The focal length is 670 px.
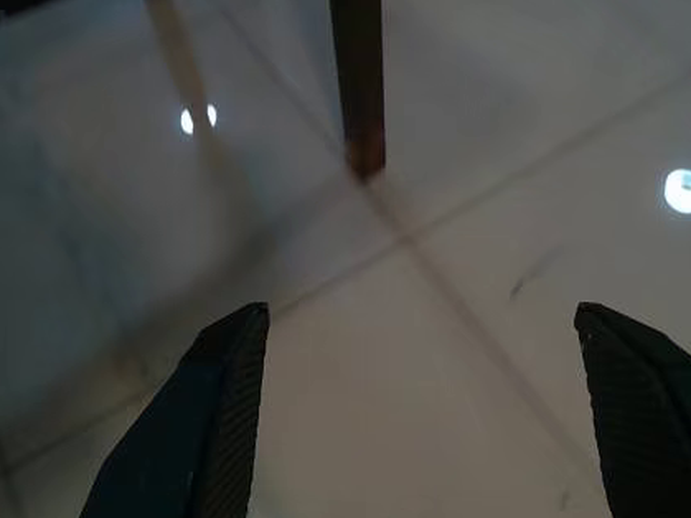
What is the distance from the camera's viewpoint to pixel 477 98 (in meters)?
0.861

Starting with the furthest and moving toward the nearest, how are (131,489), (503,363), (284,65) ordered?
(284,65) > (503,363) > (131,489)

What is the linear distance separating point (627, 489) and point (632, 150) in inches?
31.90

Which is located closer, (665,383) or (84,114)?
(665,383)

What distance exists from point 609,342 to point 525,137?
0.773m

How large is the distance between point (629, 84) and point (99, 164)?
695 mm

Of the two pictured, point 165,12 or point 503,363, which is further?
point 165,12

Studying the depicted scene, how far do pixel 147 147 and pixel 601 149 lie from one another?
1.885 ft

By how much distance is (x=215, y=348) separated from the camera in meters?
0.093

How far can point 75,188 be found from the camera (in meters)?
0.839

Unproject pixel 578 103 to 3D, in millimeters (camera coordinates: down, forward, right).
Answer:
(-202, 852, 301)

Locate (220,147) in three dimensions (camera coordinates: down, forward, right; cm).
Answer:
(-14.3, 85.1, -16.0)

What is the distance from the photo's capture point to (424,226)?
0.783m

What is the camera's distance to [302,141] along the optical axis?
846mm

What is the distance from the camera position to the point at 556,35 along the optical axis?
909mm

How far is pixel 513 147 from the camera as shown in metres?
0.825

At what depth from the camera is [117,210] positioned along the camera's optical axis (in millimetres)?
827

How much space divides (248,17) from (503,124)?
0.403m

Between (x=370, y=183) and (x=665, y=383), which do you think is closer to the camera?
(x=665, y=383)

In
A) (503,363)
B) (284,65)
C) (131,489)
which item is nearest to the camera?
(131,489)

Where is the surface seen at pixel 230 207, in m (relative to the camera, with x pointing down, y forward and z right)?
(-0.064, 0.819, -0.142)

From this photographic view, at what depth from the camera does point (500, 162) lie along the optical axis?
816 millimetres

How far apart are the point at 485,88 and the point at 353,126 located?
0.213 meters
